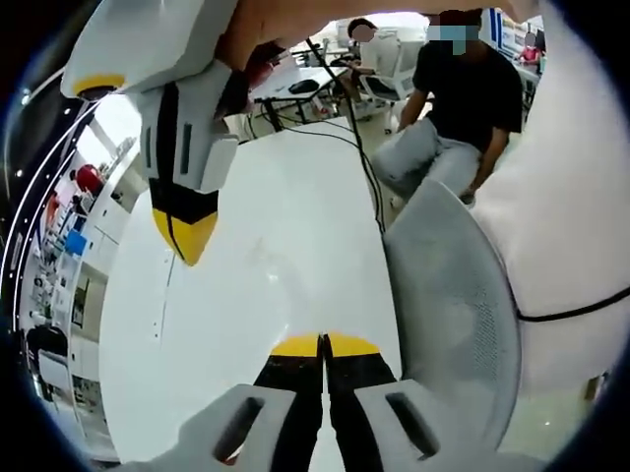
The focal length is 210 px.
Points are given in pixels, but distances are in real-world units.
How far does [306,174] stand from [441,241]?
1.260 ft

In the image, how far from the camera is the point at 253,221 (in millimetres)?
496

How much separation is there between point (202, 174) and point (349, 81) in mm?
2047

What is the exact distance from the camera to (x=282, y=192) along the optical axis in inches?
20.64

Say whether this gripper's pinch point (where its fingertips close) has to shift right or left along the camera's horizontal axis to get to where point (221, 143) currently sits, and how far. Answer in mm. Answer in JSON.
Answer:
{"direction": "left", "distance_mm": 45}

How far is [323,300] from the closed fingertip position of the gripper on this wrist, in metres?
0.245

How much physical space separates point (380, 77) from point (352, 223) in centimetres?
152.8

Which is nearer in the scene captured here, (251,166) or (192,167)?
(192,167)

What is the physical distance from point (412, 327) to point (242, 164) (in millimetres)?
671

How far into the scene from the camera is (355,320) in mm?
330

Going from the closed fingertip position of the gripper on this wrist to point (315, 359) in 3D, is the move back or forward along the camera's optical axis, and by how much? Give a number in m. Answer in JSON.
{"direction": "back", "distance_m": 0.049}

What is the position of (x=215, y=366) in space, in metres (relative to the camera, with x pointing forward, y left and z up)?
(0.331, 0.220, -0.269)

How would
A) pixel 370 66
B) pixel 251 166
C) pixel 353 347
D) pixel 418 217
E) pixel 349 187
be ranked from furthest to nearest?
pixel 370 66, pixel 251 166, pixel 349 187, pixel 418 217, pixel 353 347

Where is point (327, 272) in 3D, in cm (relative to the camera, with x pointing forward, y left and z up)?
(38.6, -1.1, -6.8)

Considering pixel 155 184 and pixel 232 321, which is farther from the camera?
pixel 232 321

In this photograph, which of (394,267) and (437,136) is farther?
(437,136)

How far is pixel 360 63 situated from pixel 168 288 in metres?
1.924

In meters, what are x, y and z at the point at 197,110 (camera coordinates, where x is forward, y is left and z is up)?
(0.071, 0.057, 0.058)

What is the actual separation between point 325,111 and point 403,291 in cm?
201.1

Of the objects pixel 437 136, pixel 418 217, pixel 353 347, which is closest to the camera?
pixel 353 347

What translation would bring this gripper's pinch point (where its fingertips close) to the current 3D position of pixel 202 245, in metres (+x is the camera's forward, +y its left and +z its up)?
(0.001, 0.078, 0.045)

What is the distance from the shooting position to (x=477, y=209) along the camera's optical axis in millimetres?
233

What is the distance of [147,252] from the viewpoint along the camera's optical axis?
0.569m

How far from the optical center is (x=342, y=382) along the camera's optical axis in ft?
0.189

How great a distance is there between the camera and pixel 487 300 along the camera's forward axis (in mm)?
183

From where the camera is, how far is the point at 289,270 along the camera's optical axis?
1.331 feet

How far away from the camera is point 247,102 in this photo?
0.322ft
